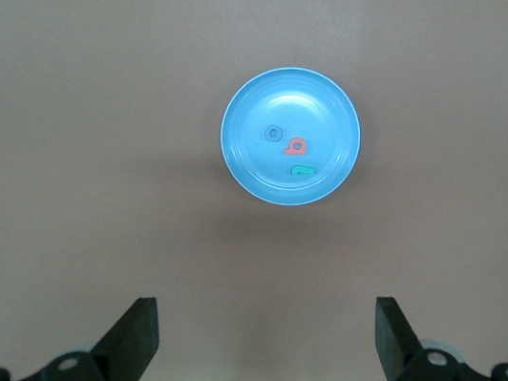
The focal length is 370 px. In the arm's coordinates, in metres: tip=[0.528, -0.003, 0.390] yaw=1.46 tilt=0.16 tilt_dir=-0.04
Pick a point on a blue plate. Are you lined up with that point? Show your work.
Blue plate: pixel (289, 130)
Spot straight below the gripper: (280, 143)
Offset right in the image ≈ 0.014 m
Offset up in the image ≈ 0.019 m
Image right, in the arm's axes = (cos(yaw), sin(yaw)) = (cos(1.46), sin(1.46)) = (0.111, 0.994)
Image up, in the arm's axes = (-sin(yaw), cos(yaw)) = (-0.994, 0.111)
Move = offset right × image right + offset up × image up = 0.014 × (0.111, 0.994) + 0.019 × (-0.994, 0.111) = (-0.017, 0.016) m
Target = tip + move = (0.528, -0.003) + (-0.017, 0.016) = (0.511, 0.013) m
Distance to move = √((-0.017)² + 0.016²) = 0.023 m
Lined up (within 0.02 m)? 0.023 ≥ 0.02, so no
